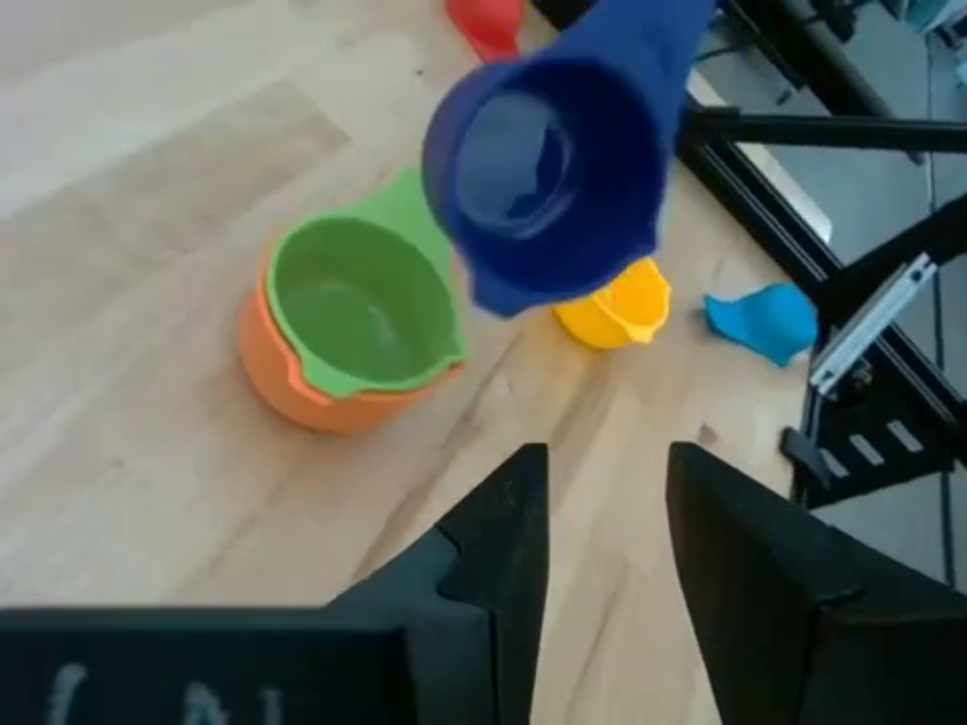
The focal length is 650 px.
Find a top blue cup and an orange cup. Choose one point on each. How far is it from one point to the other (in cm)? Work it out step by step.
Top blue cup: at (553, 123), depth ≈ 20.5 cm
Orange cup: at (329, 413), depth ≈ 26.1 cm
Difference in the image plane ≈ 13.0 cm
Depth difference = 26.1 - 20.5 = 5.6 cm
Straight-line distance = sqrt(difference in the image plane^2 + depth difference^2) = sqrt(13.0^2 + 5.6^2) = 14.2 cm
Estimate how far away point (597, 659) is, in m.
0.316
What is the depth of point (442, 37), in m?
0.460
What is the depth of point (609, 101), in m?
0.197
